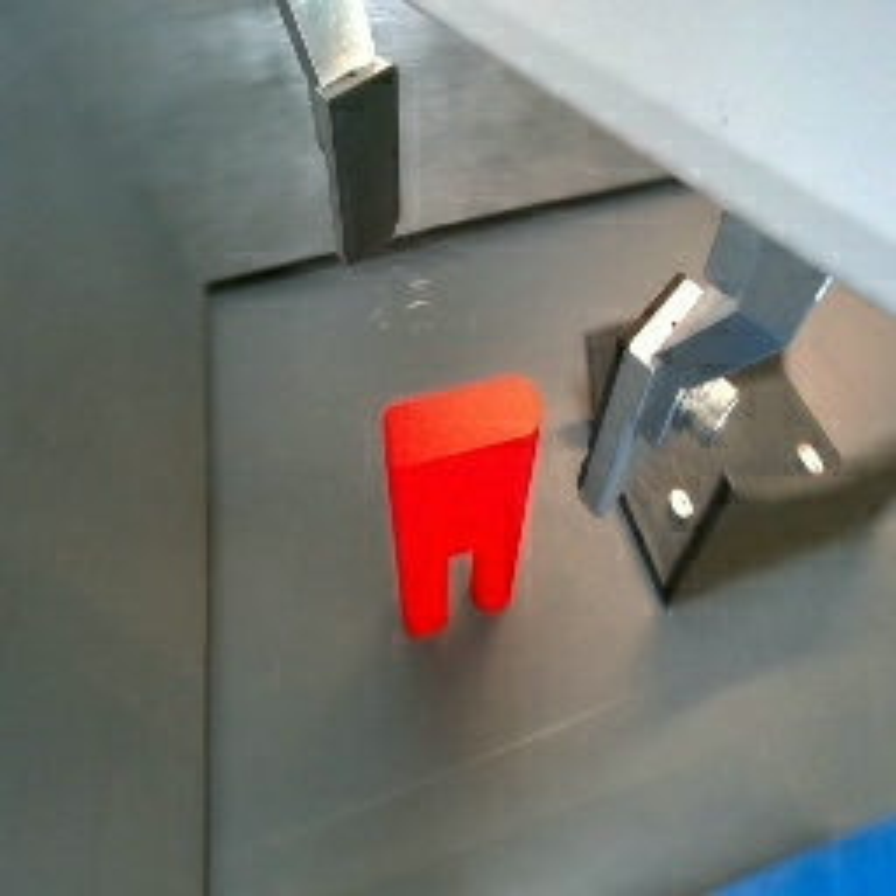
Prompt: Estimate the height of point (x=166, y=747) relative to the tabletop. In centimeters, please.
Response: It's 2.1 cm up.

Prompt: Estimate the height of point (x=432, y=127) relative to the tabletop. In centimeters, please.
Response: Its height is 4.4 cm.

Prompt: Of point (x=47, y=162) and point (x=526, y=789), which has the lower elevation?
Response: Point (x=526, y=789) is lower.

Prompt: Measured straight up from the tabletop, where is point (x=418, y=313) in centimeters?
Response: Its height is 0.0 cm.

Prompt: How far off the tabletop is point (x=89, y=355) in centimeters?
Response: It's 5.4 cm up.

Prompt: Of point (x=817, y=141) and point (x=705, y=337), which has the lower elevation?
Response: It's point (x=705, y=337).

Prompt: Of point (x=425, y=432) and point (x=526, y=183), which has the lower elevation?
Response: Point (x=526, y=183) is lower.

